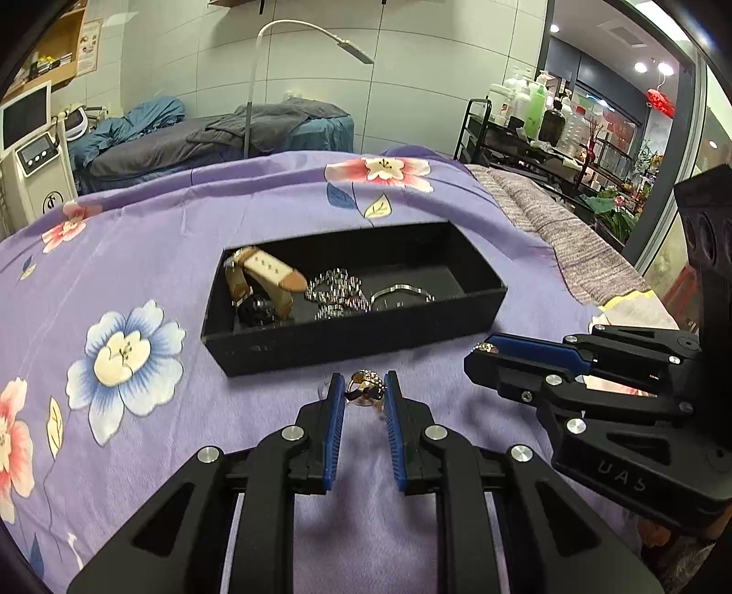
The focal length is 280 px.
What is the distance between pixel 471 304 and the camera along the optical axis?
17.2cm

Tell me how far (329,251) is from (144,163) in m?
1.156

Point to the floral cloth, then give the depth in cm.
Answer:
[137, 274], 23.4 cm

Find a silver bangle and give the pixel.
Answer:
(400,293)

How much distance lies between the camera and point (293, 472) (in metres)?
0.067

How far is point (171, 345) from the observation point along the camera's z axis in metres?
0.183

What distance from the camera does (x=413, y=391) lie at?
0.168 m

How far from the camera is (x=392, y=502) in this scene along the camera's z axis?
11.8cm

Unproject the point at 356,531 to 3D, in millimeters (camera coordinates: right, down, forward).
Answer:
(-5, 111, 107)

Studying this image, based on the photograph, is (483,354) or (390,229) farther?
(390,229)

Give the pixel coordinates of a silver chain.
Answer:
[336, 293]

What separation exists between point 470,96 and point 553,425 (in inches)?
54.25

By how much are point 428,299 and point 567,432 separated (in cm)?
16.4

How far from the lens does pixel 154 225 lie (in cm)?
30.3

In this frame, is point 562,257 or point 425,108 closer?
point 562,257

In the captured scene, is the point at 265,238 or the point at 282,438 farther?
the point at 265,238

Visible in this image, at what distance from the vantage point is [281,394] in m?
0.165

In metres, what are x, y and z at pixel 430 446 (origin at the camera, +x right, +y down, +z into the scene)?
(0.019, 0.040, 0.073)

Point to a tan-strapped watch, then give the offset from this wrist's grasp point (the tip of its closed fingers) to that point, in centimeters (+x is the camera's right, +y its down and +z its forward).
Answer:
[270, 274], offset (-5.7, -5.5, 3.1)

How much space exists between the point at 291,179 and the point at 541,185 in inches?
22.32

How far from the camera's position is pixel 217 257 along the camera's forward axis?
0.260m

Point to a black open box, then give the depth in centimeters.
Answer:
[348, 341], 17.0 centimeters
